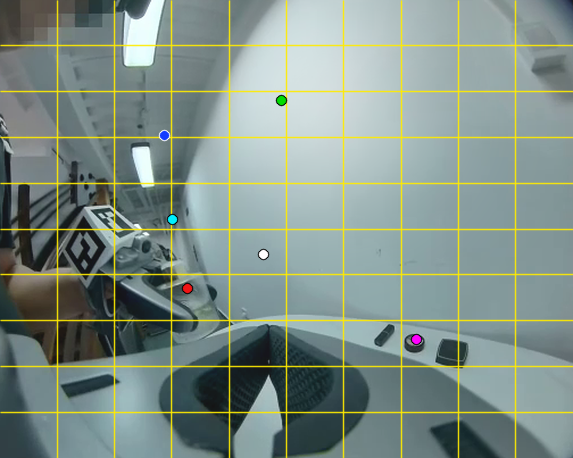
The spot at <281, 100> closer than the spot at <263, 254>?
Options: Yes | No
Yes
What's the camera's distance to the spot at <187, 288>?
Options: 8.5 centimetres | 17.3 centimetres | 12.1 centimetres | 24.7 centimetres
17.3 centimetres
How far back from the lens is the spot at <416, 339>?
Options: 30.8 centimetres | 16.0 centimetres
30.8 centimetres
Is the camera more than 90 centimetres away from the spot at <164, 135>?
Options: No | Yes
Yes
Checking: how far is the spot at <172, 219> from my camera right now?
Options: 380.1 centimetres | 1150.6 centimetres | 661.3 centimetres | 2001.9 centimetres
380.1 centimetres
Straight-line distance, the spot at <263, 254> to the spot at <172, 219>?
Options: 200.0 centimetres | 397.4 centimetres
397.4 centimetres
